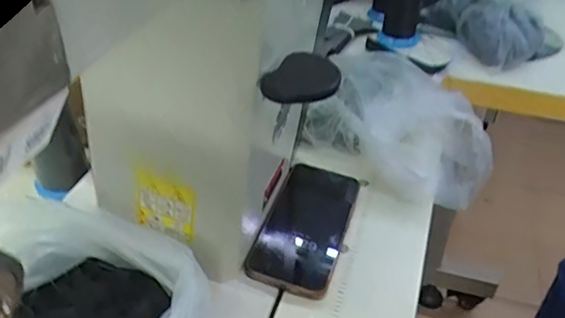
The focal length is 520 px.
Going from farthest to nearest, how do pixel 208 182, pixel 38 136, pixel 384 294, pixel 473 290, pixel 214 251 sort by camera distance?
pixel 473 290
pixel 384 294
pixel 214 251
pixel 208 182
pixel 38 136

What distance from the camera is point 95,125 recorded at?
0.386 meters

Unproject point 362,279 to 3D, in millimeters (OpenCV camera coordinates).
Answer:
(74, 111, 482)

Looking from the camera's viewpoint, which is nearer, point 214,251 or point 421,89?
point 214,251

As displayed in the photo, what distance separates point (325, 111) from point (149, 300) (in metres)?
0.295

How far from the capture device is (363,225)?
1.709ft

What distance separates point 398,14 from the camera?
716 millimetres

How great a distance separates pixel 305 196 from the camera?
626mm

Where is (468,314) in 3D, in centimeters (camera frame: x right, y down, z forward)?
(49.7, 41.5, 139.6)

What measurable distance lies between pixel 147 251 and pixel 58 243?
6.5cm

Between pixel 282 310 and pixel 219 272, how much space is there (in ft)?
0.206

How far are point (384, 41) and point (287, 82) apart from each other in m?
0.454

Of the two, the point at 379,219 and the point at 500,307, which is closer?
the point at 379,219

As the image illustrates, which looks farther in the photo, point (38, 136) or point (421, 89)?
point (421, 89)

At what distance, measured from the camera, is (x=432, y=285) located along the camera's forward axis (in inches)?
51.66

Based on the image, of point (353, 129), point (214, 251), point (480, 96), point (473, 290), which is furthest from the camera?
point (473, 290)

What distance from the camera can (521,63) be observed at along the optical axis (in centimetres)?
71.4

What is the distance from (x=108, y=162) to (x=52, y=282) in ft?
0.343

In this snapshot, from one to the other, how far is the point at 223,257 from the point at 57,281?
130 mm

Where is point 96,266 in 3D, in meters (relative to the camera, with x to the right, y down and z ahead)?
(-0.149, 0.085, 0.417)

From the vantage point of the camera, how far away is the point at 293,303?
448 mm

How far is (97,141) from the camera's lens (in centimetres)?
39.6

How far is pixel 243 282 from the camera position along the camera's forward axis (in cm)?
46.0
